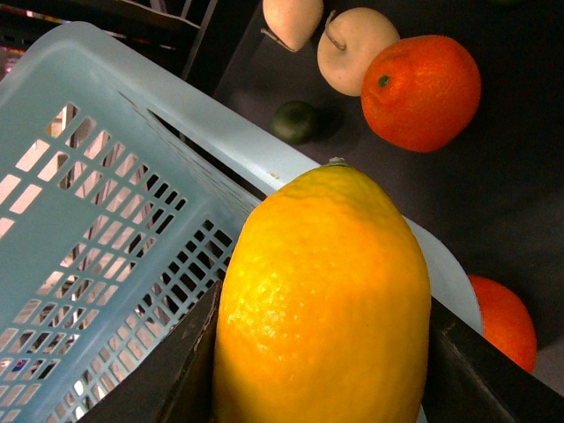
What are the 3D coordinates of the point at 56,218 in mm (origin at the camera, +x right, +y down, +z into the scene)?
(-165, 2, 255)

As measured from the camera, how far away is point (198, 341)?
0.070 m

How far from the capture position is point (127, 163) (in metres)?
0.279

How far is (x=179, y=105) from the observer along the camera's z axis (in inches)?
5.73

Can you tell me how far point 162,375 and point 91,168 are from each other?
0.231m

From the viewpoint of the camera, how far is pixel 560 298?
268mm

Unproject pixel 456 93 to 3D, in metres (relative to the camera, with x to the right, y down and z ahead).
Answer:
(0.137, -0.096, 0.274)

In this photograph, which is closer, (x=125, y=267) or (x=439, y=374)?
(x=439, y=374)

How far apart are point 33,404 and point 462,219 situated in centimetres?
43.0

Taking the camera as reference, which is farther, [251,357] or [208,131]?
[208,131]

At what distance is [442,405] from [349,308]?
3.3cm

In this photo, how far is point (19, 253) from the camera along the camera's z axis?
24.8cm

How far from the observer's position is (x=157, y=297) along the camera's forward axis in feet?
1.127

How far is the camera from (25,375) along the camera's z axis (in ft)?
1.015

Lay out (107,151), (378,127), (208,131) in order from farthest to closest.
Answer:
(378,127) → (107,151) → (208,131)

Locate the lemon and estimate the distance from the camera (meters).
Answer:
(322, 291), 0.067 meters

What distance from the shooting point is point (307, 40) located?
1.597ft

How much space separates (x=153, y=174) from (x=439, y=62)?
9.67 inches
